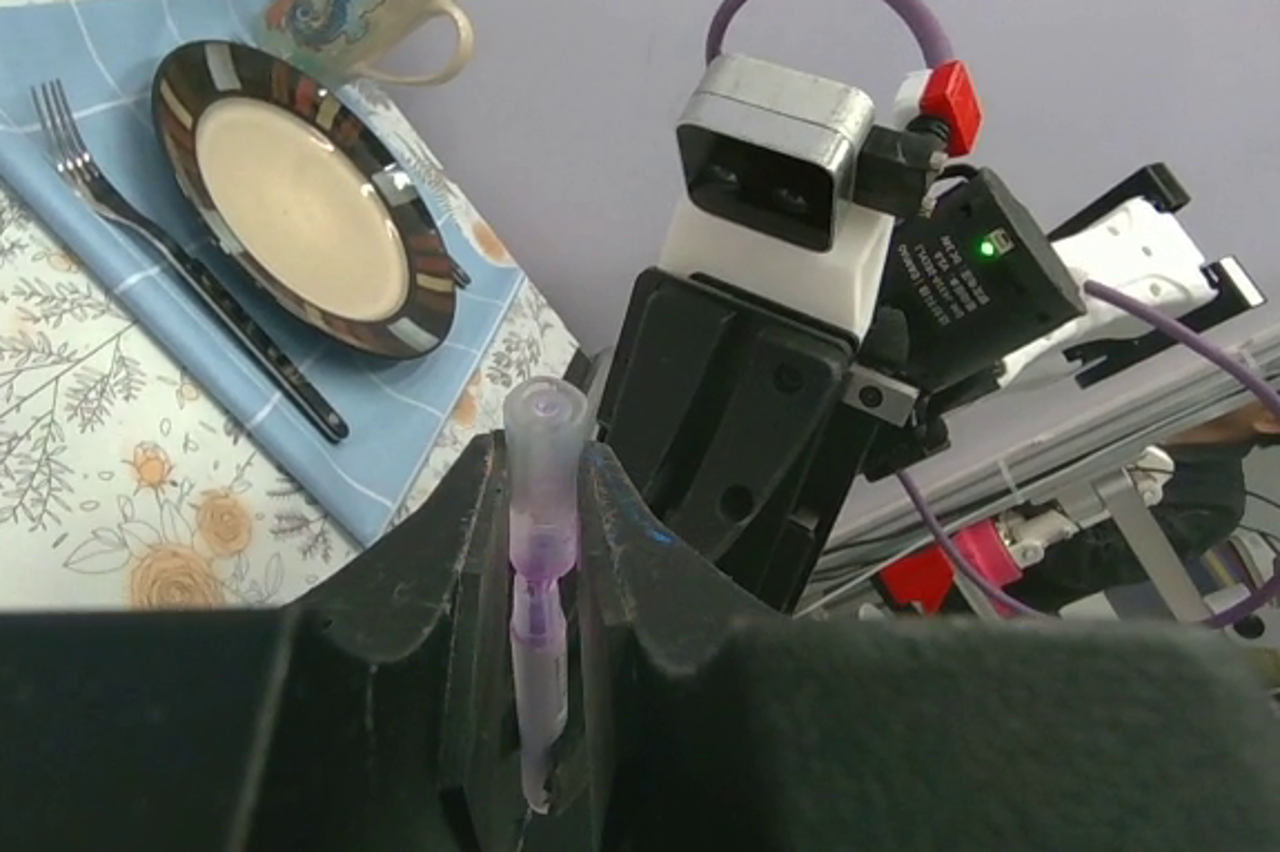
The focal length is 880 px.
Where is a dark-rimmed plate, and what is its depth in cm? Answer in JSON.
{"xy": [323, 216], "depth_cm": 53.8}
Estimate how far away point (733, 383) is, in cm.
22.2
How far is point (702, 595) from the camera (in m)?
0.082
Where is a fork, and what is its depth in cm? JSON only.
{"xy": [74, 165], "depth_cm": 40.0}
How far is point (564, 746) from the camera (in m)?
0.193
